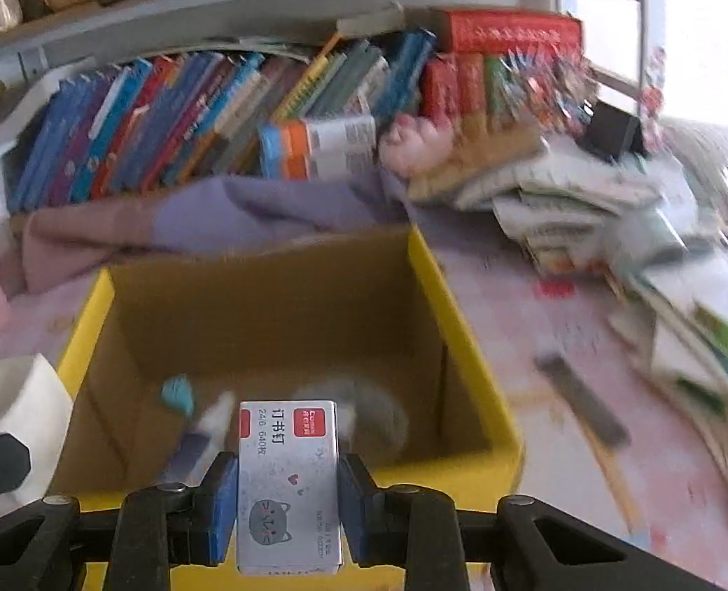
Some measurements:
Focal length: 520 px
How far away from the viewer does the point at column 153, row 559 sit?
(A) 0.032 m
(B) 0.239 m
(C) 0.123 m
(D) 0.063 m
D
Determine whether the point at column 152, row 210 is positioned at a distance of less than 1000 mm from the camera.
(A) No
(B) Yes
B
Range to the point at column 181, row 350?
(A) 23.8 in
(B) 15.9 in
B
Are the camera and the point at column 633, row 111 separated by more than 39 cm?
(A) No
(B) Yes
B
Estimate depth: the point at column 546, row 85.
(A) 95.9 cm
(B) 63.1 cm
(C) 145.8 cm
B
